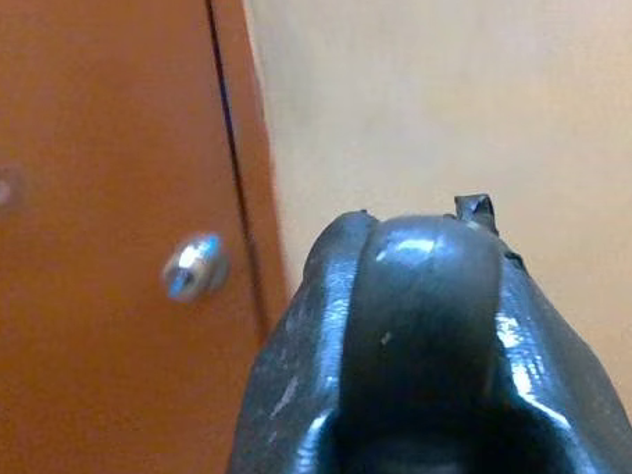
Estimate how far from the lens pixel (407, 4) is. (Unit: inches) 22.1 inches.
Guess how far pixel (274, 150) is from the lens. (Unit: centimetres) 60.6 centimetres.
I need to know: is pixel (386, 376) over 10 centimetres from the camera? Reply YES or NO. NO.
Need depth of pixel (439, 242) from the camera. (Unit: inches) 2.4 inches.
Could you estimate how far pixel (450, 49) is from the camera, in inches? 22.1 inches.
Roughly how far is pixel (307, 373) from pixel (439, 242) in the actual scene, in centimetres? 2.0 centimetres.
